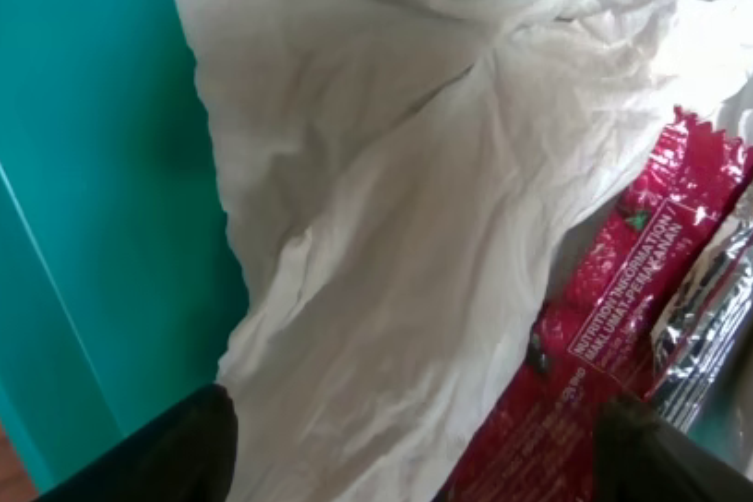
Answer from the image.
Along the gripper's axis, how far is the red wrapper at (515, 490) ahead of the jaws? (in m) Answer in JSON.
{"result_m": 0.013}
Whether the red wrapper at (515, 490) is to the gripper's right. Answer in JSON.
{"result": true}
